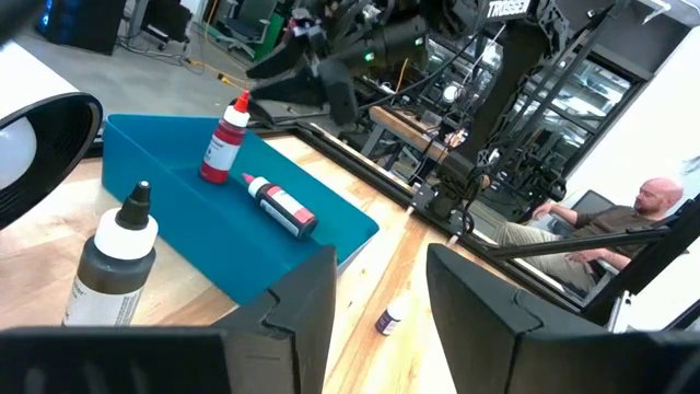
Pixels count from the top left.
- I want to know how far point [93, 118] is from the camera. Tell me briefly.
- Somewhere near 20.6 cm.
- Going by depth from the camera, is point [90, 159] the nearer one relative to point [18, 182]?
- no
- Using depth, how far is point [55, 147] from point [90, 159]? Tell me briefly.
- I'd say 17.8 cm.
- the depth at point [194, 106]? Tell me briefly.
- The depth is 289.5 cm.
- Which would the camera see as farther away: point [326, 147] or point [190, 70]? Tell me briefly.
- Point [190, 70] is farther.
